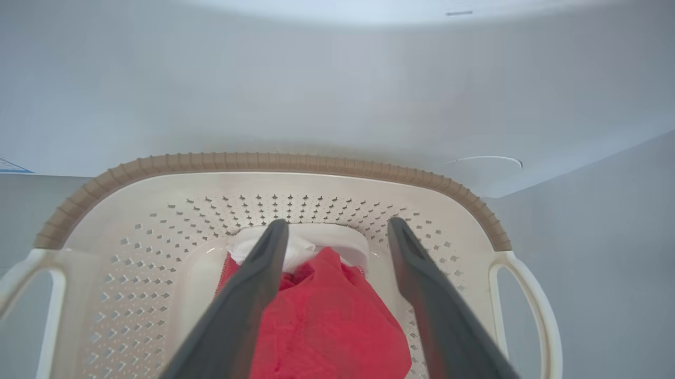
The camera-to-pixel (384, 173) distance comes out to 0.18 m.
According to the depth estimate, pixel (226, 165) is 0.17 m from the camera.
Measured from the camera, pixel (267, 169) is 0.18 m away.
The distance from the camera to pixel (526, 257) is 0.38 m.
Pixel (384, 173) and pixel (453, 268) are 0.08 m apart.
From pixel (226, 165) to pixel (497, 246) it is 0.18 m.
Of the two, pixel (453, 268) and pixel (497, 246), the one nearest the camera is pixel (497, 246).
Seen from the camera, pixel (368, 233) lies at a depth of 0.25 m.
